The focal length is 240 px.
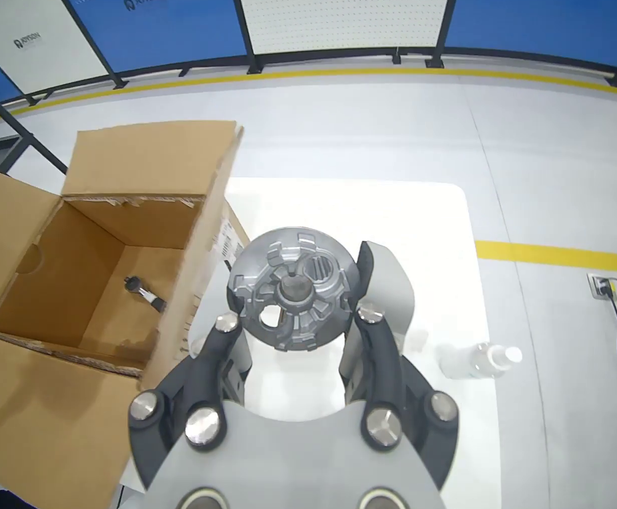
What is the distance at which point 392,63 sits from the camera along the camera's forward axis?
1900mm

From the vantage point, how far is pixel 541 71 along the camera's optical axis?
170.2 cm

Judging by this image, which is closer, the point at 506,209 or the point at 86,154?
the point at 86,154

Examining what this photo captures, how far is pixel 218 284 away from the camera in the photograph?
4.09 inches

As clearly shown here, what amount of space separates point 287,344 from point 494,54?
8.775 feet

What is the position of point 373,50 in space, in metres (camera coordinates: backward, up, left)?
(-1.854, 1.637, -0.522)

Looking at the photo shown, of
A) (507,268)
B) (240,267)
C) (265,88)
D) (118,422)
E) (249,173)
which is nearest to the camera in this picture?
(240,267)

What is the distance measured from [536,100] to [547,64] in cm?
60.4

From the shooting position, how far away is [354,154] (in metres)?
1.399

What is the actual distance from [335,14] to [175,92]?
1.466 meters

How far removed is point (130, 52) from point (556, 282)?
3.376m

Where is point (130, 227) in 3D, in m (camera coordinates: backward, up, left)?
(-0.429, 0.044, 0.328)

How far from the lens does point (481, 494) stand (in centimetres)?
27.4

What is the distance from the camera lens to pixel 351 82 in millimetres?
1802

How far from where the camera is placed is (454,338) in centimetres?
35.9

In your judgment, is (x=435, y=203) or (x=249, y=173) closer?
(x=435, y=203)

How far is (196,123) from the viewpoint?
0.355 m
